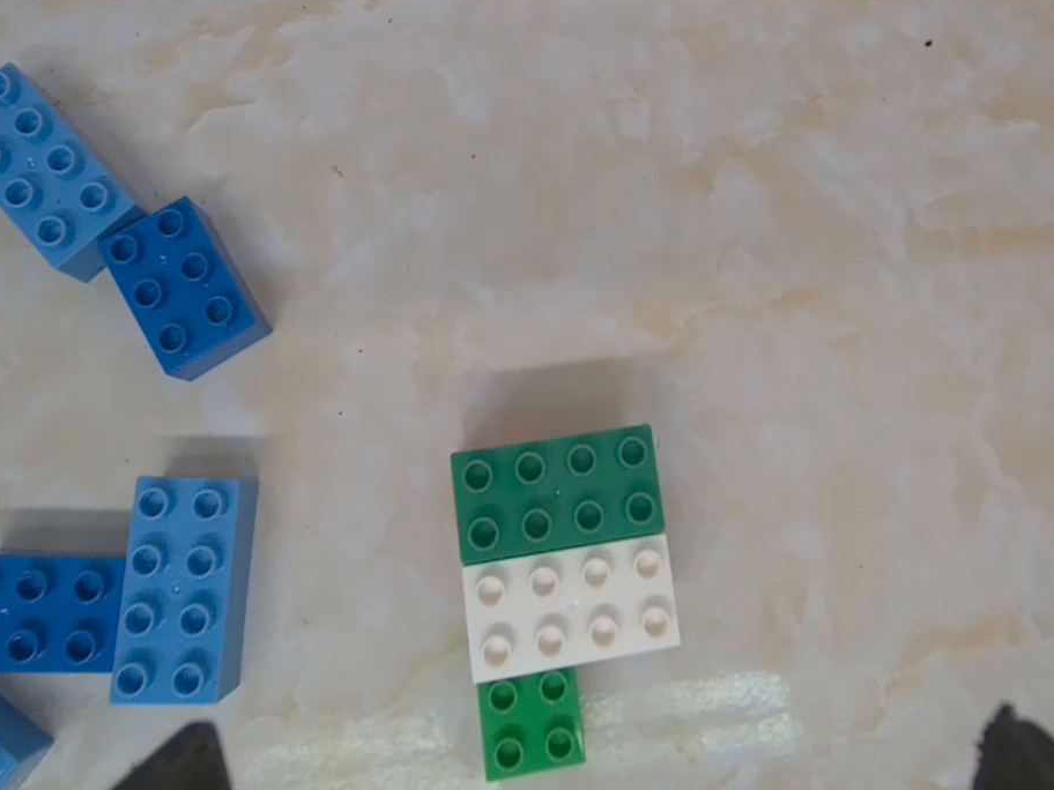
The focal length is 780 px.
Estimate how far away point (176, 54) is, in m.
0.293
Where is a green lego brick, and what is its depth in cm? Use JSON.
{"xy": [568, 492], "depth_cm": 24.5}
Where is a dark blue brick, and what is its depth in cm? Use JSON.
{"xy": [175, 275], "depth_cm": 26.0}
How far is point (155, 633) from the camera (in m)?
0.241
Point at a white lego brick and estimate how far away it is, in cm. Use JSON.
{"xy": [568, 608], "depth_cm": 23.8}
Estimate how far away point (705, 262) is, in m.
0.305
